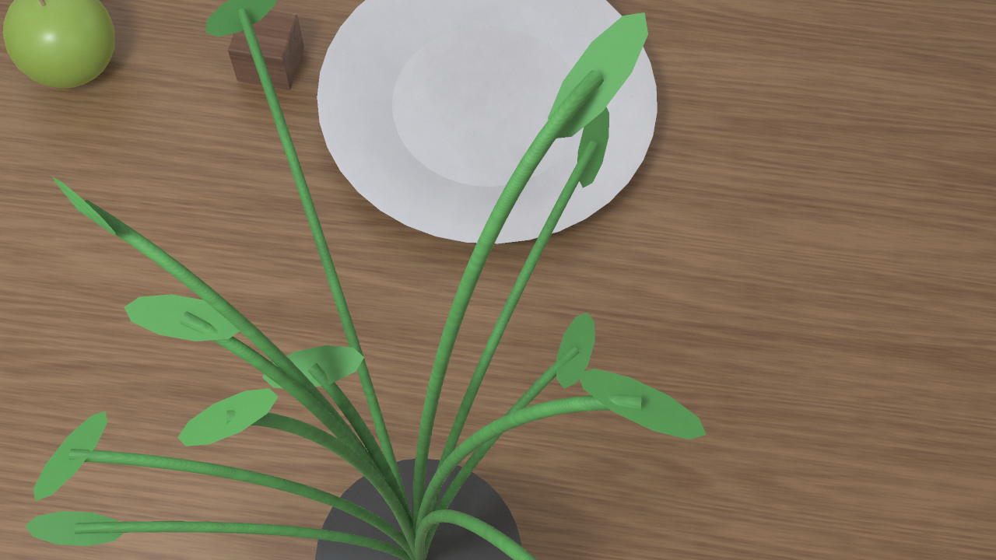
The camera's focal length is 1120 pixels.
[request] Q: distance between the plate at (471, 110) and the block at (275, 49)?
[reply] Approximately 12.2 cm
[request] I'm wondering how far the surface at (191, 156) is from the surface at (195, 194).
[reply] Approximately 2.6 cm
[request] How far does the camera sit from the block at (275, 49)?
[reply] Approximately 66.1 cm
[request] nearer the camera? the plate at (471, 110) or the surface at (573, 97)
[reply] The surface at (573, 97)
